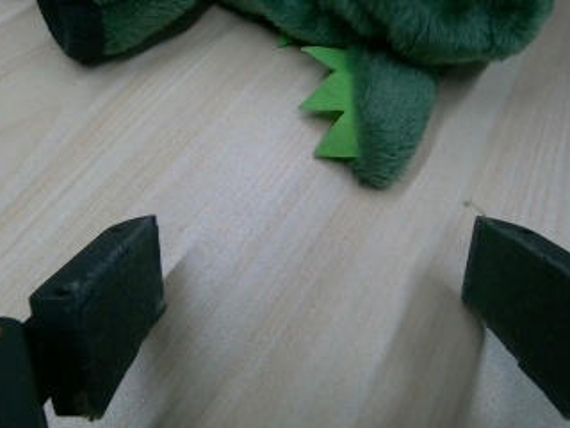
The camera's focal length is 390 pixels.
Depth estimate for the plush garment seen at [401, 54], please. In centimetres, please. 12.0 centimetres
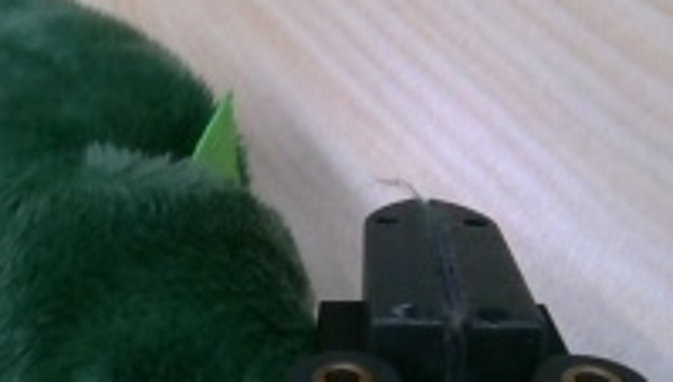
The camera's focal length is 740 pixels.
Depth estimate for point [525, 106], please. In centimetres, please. 15.4 centimetres
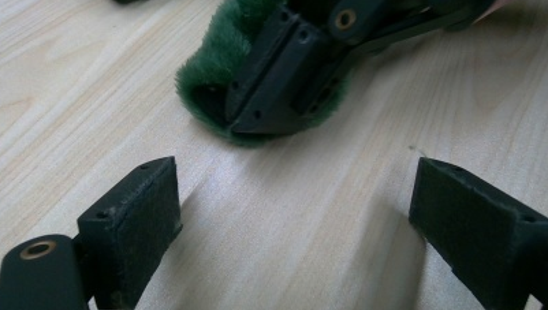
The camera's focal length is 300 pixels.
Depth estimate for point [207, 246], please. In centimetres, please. 9.7 centimetres
